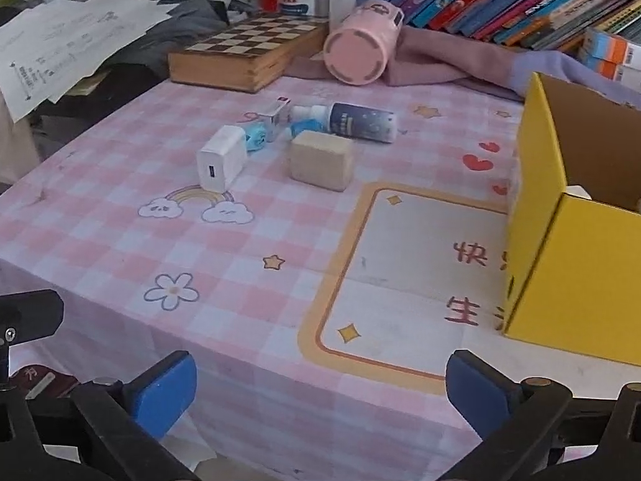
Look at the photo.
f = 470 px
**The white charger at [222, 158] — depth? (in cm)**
Approximately 39.3cm.

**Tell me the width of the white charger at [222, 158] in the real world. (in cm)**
Roughly 6.5cm.

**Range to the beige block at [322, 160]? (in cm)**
The depth is 40.8cm.

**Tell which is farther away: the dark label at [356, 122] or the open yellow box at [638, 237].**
That's the dark label.

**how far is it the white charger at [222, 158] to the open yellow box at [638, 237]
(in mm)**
It comes to 326mm.

